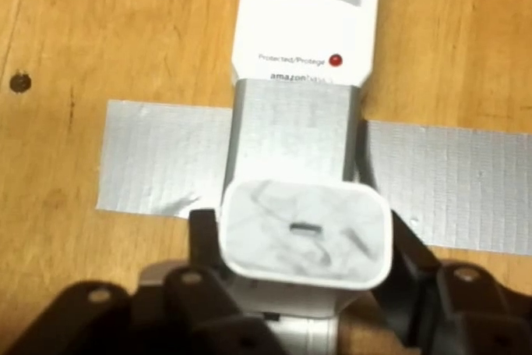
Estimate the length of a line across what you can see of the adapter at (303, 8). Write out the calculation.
Actual size ≈ 4.9 cm
Endpoints: (239, 5), (377, 13)
Size in pixels = √((377 − 239)² + (13 − 5)²) = 138 px
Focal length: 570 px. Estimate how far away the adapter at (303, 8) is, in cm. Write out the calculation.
Depth = focal length × actual size / size in pixels = 570 × 4.9 / 138 = 20.2 cm
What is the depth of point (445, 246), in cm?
21.0
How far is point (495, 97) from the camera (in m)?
0.221
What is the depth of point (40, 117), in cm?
23.9
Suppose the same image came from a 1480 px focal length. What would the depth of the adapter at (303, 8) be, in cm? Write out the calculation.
Depth = focal length × actual size / size in pixels = 1480 × 4.9 / 138 = 52.6 cm
